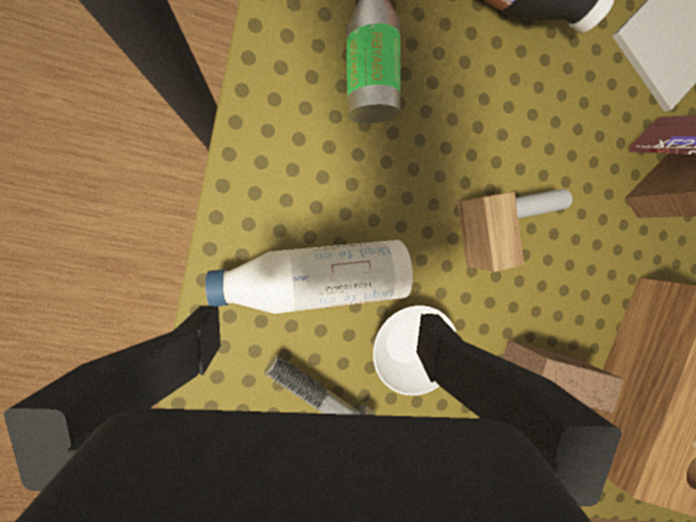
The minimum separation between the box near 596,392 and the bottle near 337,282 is 144 millimeters.
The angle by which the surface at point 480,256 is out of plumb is 0 degrees.
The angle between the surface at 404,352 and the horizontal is 0 degrees.
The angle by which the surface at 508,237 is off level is 0 degrees.
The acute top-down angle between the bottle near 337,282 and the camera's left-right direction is 4 degrees.
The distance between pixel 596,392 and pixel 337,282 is 274 millimeters.
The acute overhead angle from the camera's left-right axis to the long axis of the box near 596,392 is 17 degrees.
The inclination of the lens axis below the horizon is 75 degrees.
